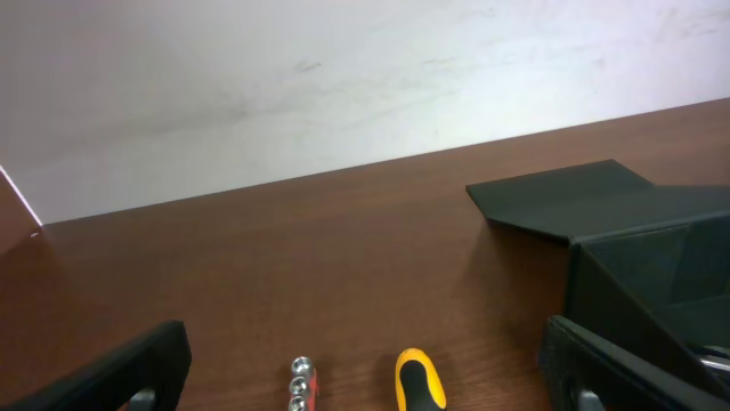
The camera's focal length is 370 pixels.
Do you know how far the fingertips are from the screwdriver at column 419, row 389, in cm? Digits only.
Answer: 16.1
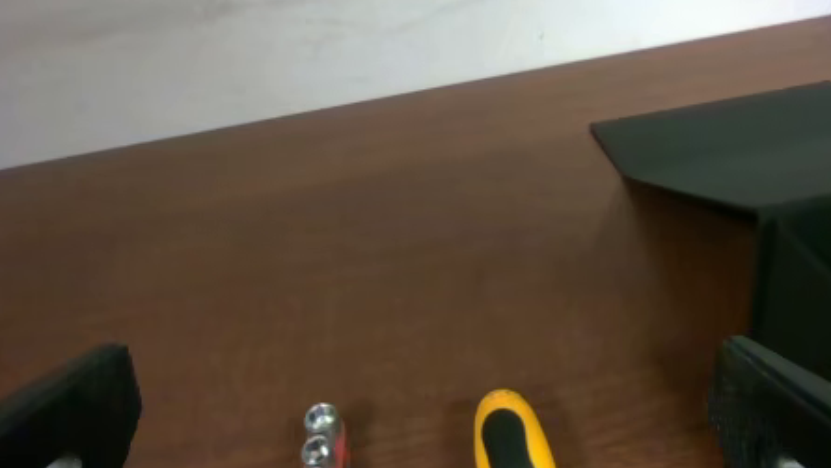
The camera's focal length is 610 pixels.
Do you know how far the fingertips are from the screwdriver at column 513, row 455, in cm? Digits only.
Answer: 16.2
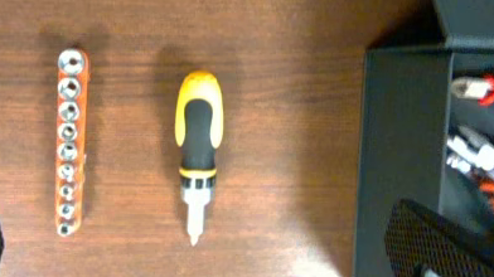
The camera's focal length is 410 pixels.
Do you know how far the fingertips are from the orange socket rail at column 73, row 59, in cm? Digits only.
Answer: 18.6
